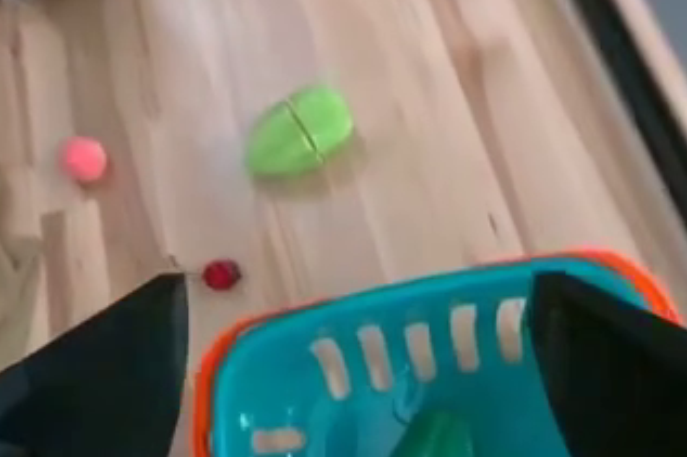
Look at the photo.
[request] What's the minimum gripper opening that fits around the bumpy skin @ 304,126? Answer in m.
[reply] 0.049 meters
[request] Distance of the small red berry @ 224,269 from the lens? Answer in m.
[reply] 0.454 meters
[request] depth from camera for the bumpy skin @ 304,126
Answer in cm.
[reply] 44.9 centimeters
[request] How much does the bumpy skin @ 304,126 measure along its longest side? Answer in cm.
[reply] 7.3 centimeters
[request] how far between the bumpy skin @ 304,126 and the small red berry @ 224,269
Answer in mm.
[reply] 105 millimeters
